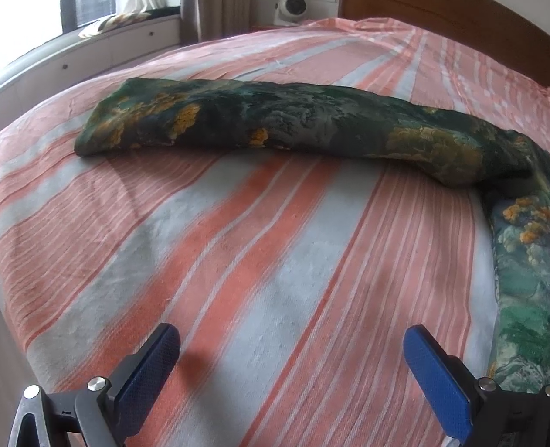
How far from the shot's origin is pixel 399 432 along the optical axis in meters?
0.08

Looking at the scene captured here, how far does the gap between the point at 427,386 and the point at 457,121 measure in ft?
1.02

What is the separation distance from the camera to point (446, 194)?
0.18 m

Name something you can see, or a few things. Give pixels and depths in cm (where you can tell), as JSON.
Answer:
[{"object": "wooden headboard", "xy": [467, 27]}, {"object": "striped bedspread", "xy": [271, 275], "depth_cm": 12.8}]

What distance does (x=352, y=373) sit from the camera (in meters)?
0.10

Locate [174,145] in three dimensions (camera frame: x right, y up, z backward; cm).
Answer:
(-7.0, 5.6, -17.6)

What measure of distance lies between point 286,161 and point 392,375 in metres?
0.15

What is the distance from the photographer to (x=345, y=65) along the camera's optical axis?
41.6 cm

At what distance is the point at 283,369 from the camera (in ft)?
0.32

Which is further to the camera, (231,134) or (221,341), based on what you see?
(231,134)

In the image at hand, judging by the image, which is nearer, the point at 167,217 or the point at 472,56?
the point at 167,217

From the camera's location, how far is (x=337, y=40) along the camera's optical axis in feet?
1.90

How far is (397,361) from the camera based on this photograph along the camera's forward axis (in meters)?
0.10

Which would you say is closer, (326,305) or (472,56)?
(326,305)

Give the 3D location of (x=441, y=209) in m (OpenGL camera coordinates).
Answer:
(0.121, 0.013, -0.171)

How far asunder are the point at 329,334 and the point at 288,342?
0.02 m

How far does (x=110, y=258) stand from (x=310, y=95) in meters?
0.20

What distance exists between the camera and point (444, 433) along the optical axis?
2.94 inches
